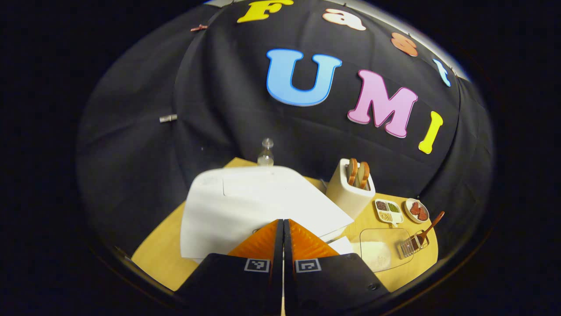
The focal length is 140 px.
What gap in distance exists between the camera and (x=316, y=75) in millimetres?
452

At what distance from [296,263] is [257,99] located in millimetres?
613

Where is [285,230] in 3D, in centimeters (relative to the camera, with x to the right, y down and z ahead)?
(0.4, 7.4, 11.9)

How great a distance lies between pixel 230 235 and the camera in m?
0.144

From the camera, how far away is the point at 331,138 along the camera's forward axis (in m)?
0.551

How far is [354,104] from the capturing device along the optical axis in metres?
0.472

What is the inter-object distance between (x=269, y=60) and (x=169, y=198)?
3.288ft

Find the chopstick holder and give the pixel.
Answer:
(411, 247)

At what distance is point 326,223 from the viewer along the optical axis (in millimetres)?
175

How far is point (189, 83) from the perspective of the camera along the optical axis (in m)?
0.491

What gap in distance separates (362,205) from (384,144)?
0.347 meters

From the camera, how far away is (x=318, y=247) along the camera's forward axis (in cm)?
8.6

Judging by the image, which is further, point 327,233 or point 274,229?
point 327,233

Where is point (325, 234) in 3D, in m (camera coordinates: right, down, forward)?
(0.056, 0.107, 0.154)

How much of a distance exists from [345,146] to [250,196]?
0.479 metres

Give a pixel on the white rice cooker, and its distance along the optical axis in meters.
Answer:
(258,202), 0.212 meters

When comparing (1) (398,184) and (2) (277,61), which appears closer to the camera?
(2) (277,61)

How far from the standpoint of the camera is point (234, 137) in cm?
62.2
